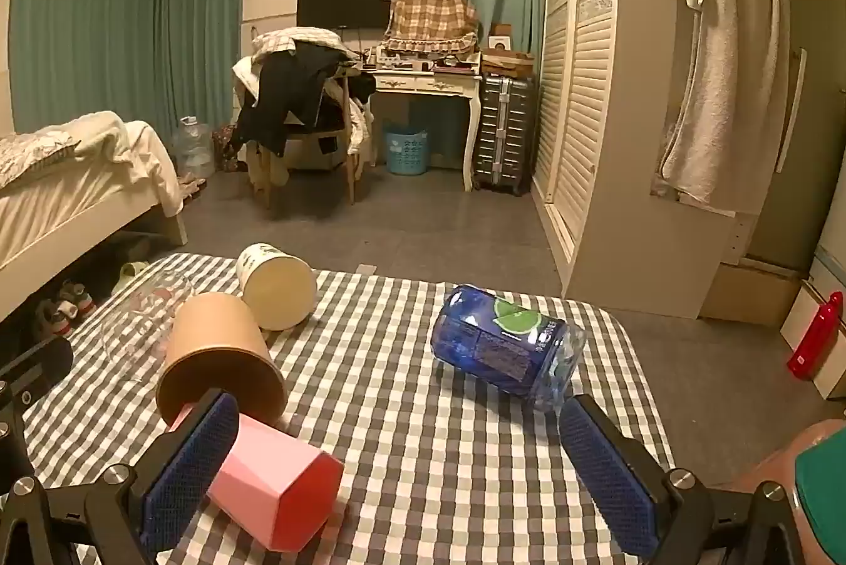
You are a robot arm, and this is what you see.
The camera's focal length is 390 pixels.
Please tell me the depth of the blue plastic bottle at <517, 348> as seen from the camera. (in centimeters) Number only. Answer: 26.0
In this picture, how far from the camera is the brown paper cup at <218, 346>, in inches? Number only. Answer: 8.2
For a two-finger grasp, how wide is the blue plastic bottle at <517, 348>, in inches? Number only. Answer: 2.4
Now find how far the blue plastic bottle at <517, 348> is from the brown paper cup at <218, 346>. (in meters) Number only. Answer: 0.196
